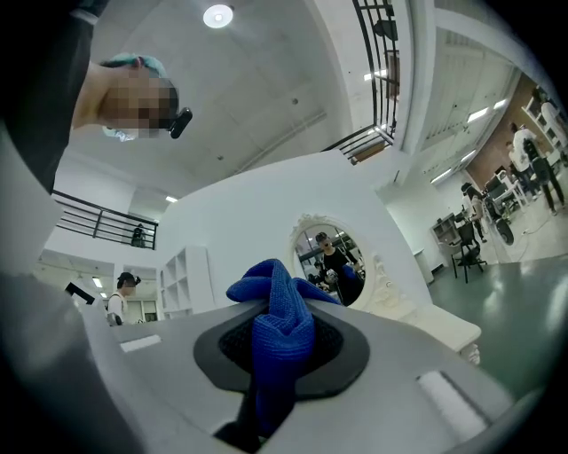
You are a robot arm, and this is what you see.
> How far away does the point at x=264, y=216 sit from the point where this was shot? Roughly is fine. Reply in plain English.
Depth: 114 centimetres.
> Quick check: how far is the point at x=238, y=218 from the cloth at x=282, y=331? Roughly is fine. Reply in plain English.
About 131 centimetres apart.
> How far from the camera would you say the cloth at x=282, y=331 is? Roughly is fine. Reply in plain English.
Its depth is about 6 centimetres.
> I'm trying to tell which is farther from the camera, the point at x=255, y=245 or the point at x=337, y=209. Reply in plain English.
The more distant is the point at x=255, y=245.
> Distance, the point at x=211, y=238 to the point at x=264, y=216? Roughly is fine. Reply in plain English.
Estimated: 74 centimetres.
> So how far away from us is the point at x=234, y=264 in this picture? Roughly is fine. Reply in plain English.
It's about 116 centimetres away.
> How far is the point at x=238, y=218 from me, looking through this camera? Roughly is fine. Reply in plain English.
129 centimetres or so.
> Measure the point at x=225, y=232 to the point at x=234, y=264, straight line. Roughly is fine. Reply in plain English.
Approximately 36 centimetres.
